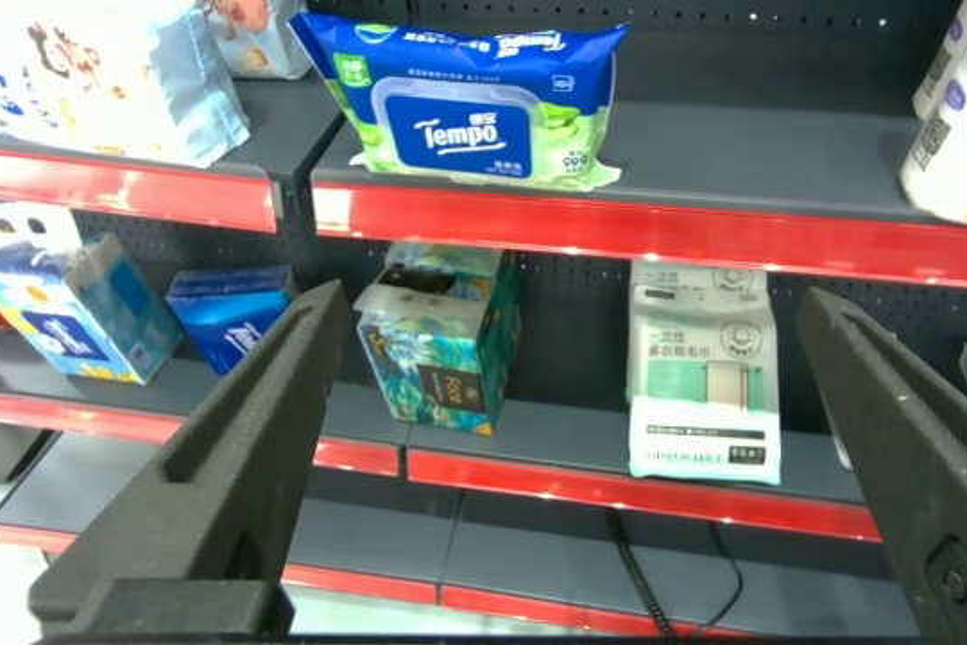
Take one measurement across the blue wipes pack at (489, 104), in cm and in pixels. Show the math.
Actual span ≈ 17.8 cm
Endpoints: (334, 99), (612, 109)
Span in pixels = √((612 - 334)² + (109 - 99)²) = 278 px
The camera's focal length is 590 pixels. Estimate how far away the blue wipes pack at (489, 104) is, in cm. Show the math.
Distance from the camera = focal length × actual span / span in pixels = 590 × 17.8 / 278 = 37.8 cm
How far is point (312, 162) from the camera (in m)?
0.44
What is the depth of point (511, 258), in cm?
70.1
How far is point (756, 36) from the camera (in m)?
0.56
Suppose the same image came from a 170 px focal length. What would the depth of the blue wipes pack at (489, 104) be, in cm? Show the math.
Distance from the camera = focal length × actual span / span in pixels = 170 × 17.8 / 278 = 10.9 cm
